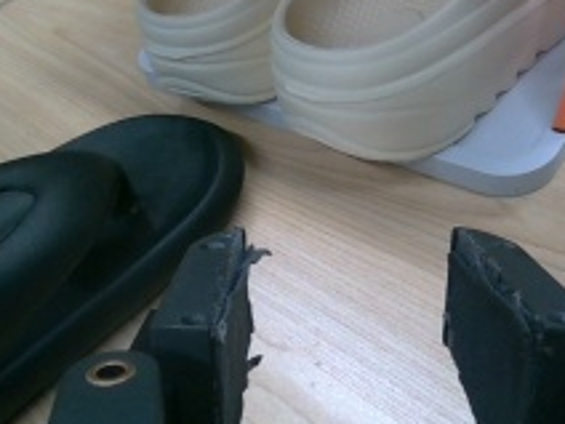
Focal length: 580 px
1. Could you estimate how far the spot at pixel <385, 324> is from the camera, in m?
I'd say 0.206m.
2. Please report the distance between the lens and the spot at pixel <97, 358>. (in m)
0.072m from the camera.
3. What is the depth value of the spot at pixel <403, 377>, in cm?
It's 19.2cm away.
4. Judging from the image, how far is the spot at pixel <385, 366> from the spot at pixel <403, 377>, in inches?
It's about 0.3in.
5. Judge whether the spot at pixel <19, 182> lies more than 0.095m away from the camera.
Yes.
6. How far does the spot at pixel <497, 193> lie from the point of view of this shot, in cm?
Maybe 22.7cm.
